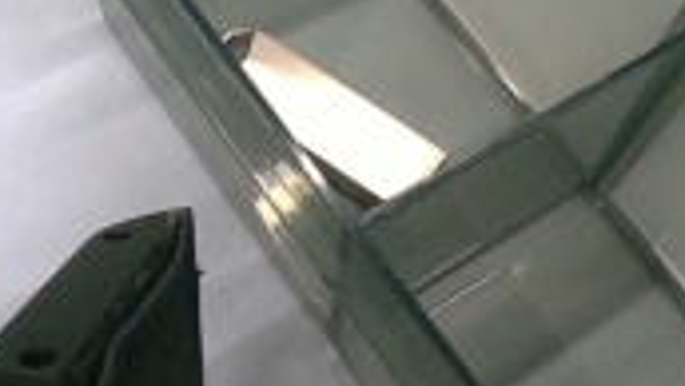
> The spot at (221, 53) closer than 2 inches to the lens?
No
> Which sits in front relative to the camera, the spot at (360, 304) or the spot at (73, 153)?
The spot at (360, 304)
> Is it the spot at (372, 129) or the spot at (260, 177) that's farther from the camera?
The spot at (372, 129)
